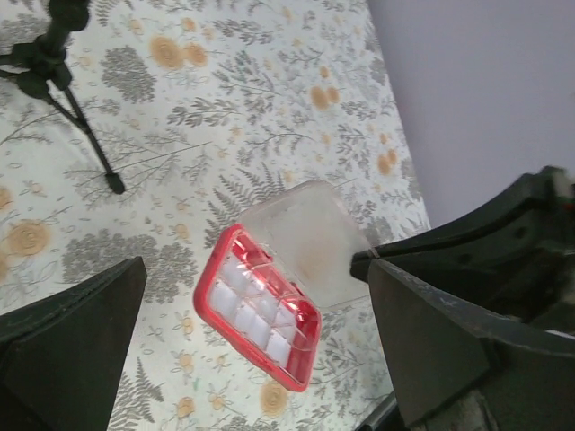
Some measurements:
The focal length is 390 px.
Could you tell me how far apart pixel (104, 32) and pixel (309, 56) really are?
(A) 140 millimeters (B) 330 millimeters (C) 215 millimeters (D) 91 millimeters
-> (B) 330 millimeters
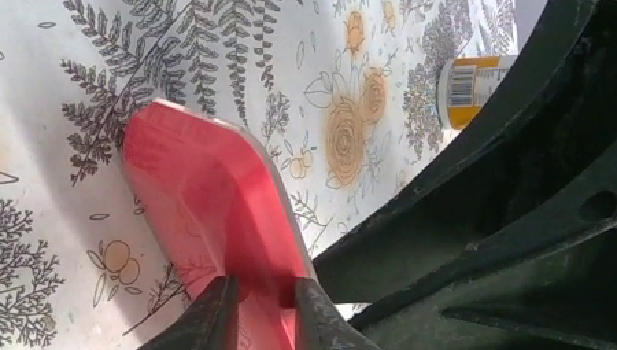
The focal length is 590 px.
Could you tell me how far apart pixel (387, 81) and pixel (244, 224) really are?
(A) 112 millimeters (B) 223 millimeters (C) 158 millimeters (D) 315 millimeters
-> (B) 223 millimeters
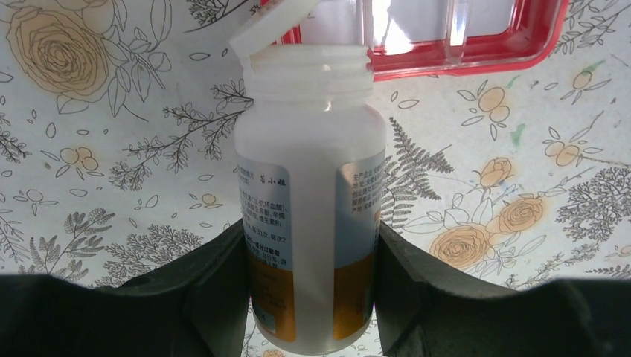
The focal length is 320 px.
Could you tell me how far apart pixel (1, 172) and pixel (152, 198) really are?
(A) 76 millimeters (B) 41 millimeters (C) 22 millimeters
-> (A) 76 millimeters
